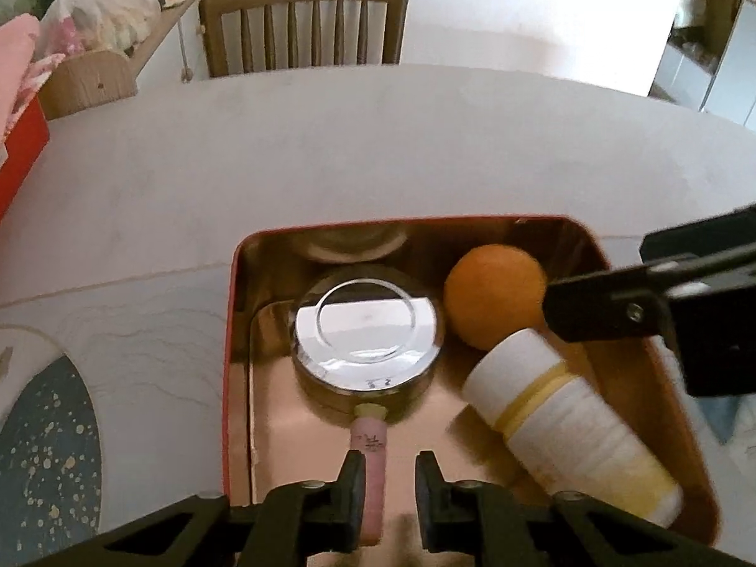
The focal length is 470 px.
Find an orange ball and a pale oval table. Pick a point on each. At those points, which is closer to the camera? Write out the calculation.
Orange ball: at (490, 294), depth ≈ 20.7 cm
Pale oval table: at (395, 142), depth ≈ 36.9 cm
Comparison: 20.7 < 36.9
Closer: orange ball
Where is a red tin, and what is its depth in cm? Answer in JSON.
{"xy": [231, 334], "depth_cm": 17.7}
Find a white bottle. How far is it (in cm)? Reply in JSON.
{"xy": [569, 422], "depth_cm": 17.6}
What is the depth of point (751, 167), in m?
0.450
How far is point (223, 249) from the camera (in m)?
0.289
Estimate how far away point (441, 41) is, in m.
0.991
